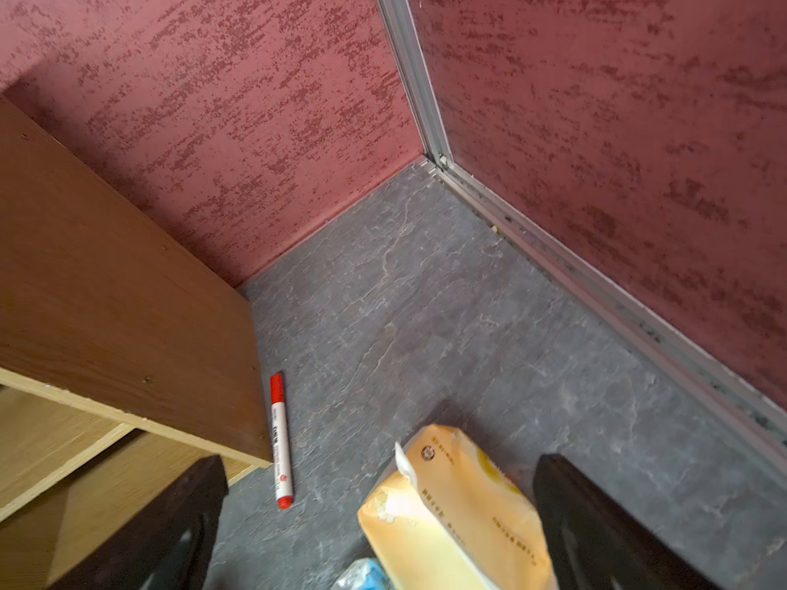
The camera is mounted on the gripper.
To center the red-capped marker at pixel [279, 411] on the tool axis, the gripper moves 11.6 cm to the left and 21.5 cm down.
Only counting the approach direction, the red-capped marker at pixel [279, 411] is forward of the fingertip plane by 23.3 cm.
